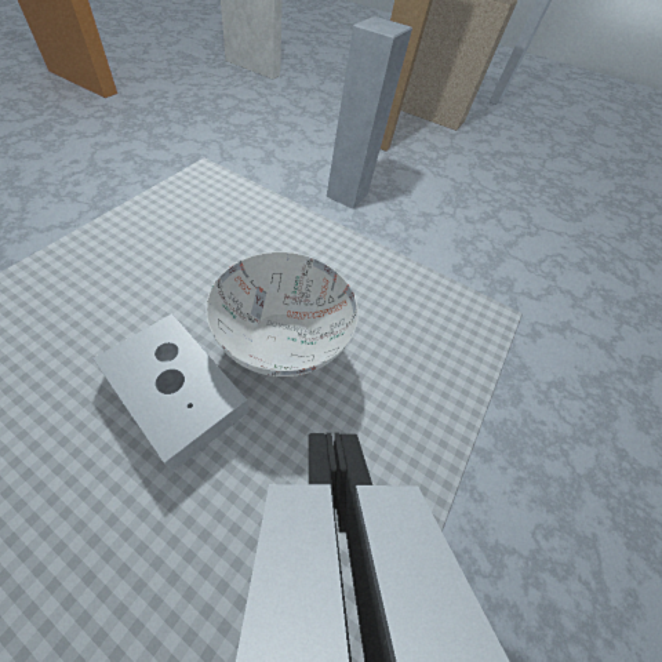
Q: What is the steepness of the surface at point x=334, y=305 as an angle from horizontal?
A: around 57°
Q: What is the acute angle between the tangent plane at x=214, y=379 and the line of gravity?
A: around 90°
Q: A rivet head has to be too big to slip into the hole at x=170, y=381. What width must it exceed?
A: around 0.03 m
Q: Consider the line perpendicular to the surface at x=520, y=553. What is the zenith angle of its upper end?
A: around 0°
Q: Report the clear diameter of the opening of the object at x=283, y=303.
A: around 0.17 m
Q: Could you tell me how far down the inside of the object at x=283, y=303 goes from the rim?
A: around 0.07 m
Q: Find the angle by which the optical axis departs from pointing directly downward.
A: around 36°
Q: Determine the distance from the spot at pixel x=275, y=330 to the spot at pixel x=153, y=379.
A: around 0.16 m
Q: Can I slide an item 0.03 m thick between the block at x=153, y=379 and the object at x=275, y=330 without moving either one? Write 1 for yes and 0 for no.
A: 0
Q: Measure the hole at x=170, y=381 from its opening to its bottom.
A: around 0.03 m
